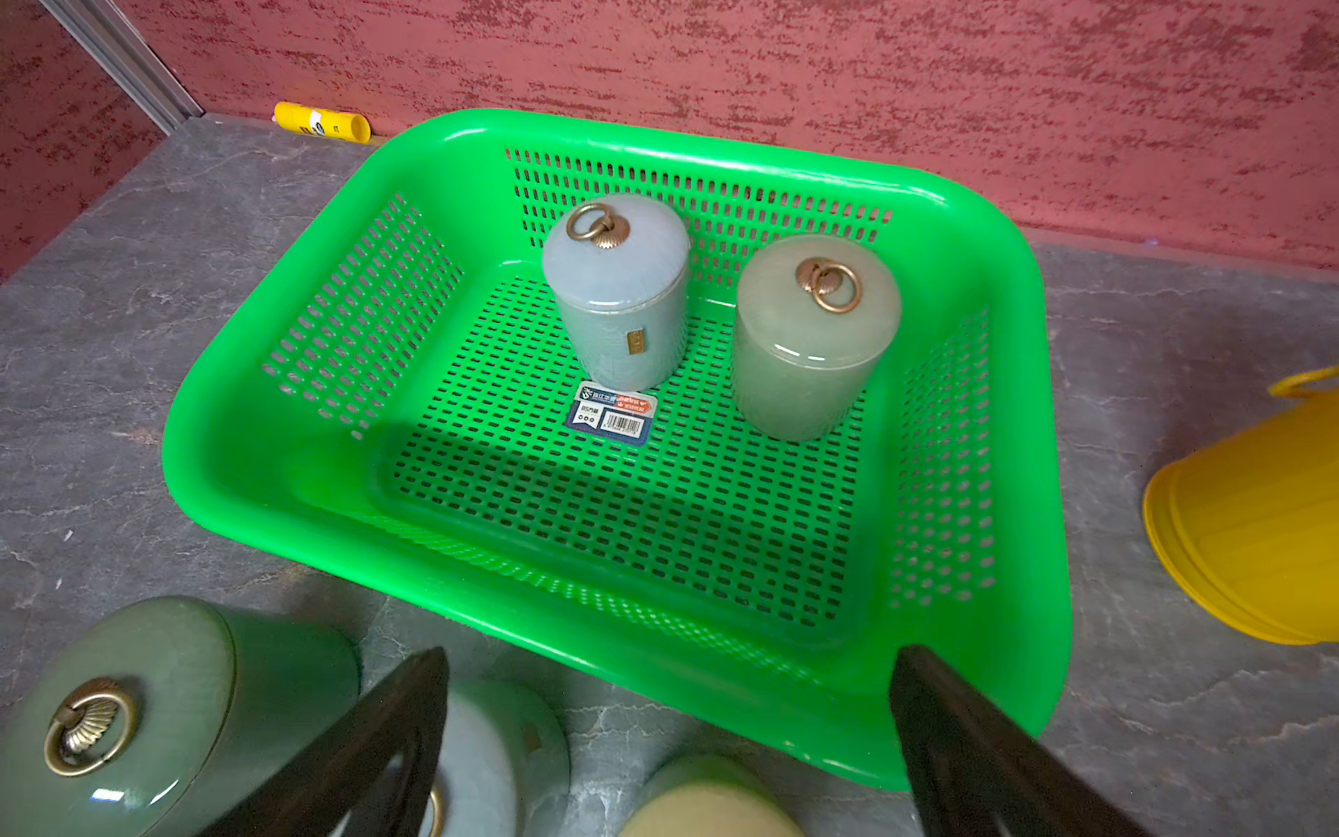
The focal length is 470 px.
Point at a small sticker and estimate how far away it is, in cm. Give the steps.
Location: (611, 413)
Edges: (573, 403), (651, 422)
Size in pixels = √((651 - 573)² + (422 - 403)²) = 80 px
Real size ≈ 5.4 cm
Distance = focal length · real size / size in pixels = 470 · 5.4 / 80 = 31.7 cm
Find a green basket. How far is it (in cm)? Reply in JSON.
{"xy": [727, 568], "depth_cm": 26.2}
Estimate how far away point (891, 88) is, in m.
0.336
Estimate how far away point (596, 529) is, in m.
0.273
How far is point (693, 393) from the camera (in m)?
0.311
